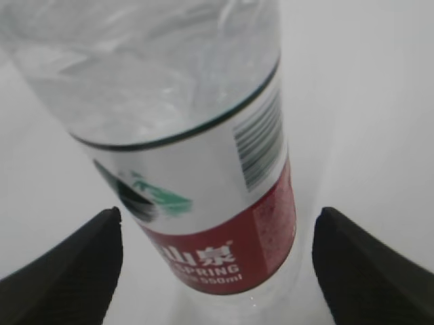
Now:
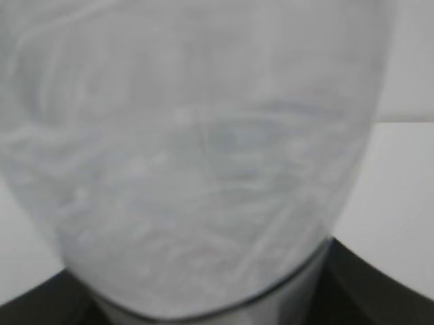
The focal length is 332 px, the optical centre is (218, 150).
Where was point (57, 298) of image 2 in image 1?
on the gripper
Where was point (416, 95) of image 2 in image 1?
out of view
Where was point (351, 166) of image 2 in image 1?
out of view
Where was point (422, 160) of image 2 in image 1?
out of view
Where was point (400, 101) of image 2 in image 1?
out of view
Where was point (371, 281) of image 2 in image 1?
on the gripper
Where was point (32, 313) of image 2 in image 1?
on the gripper
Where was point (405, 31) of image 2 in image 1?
out of view
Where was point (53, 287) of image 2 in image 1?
on the gripper
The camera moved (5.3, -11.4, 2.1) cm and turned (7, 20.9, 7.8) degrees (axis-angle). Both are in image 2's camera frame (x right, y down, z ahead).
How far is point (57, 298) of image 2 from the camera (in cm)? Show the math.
Match in image 1: it moves with the camera, so can't triangulate
Estimated depth ≈ 7.0 cm
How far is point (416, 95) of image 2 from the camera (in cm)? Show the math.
Match in image 1: out of view, so can't triangulate
Estimated depth ≈ 34.7 cm
